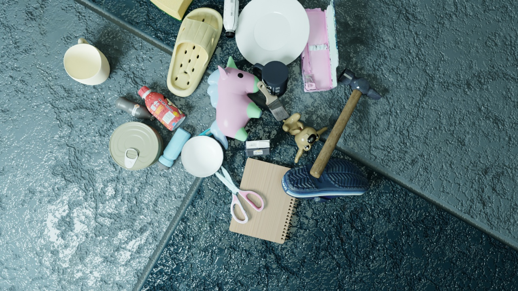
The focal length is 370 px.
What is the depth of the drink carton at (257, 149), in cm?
98.8
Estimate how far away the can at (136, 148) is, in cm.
100.4
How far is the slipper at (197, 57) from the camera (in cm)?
100.9
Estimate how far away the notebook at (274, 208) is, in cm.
104.3
